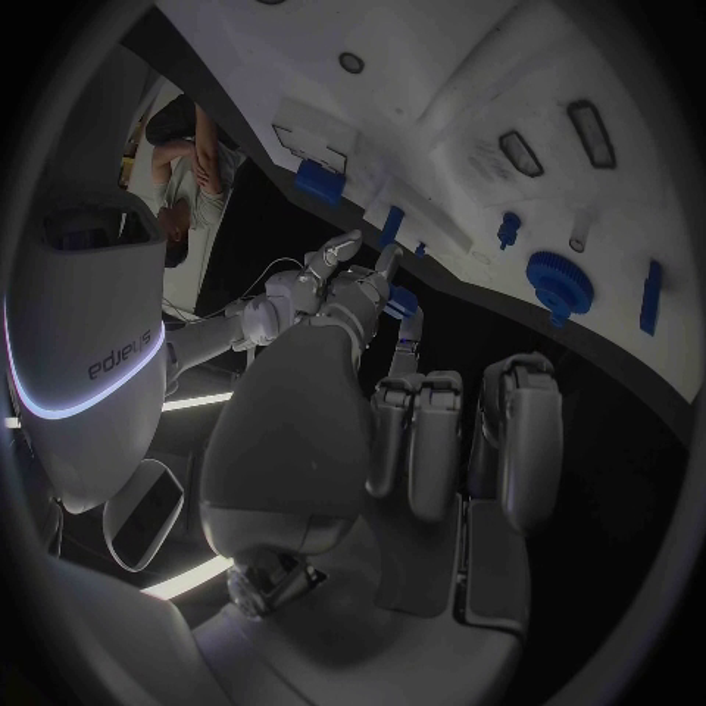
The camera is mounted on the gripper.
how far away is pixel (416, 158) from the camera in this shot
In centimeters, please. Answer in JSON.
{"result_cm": 11.6}

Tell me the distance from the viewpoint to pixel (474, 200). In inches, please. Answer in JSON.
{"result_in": 4.2}

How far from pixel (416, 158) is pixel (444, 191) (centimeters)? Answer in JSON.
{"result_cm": 3.6}

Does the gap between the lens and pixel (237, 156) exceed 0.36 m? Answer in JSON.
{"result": true}

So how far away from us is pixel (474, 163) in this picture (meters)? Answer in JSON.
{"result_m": 0.078}

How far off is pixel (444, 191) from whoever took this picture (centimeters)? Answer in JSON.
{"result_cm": 13.5}

